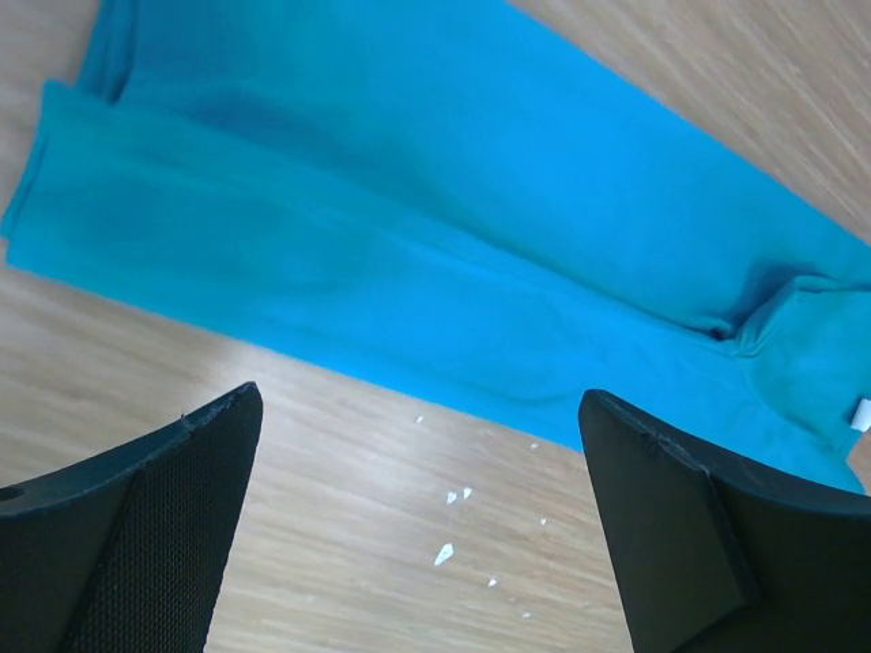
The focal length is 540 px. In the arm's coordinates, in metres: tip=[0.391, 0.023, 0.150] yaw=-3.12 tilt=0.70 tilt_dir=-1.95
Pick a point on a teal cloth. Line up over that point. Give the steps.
Teal cloth: at (413, 197)
Where the gripper would land: (342, 304)
Gap right in the picture ≈ 0.036 m
Gap up in the picture ≈ 0.053 m
Picture right, in the arm's axes = (cos(yaw), sin(yaw)) = (cos(-3.12), sin(-3.12)) = (-1.000, -0.022)
Picture up, in the arm's axes = (-sin(yaw), cos(yaw)) = (0.022, -1.000)
Move = gap right × picture right + gap up × picture up = 0.036 × (-1.000, -0.022) + 0.053 × (0.022, -1.000) = (-0.035, -0.054) m
Target = tip + move = (0.391, 0.023) + (-0.035, -0.054) = (0.356, -0.031) m
Distance to move = √((-0.035)² + (-0.054)²) = 0.064 m
Lined up before the move (within 0.02 m)? 0.064 ≥ 0.02, so no
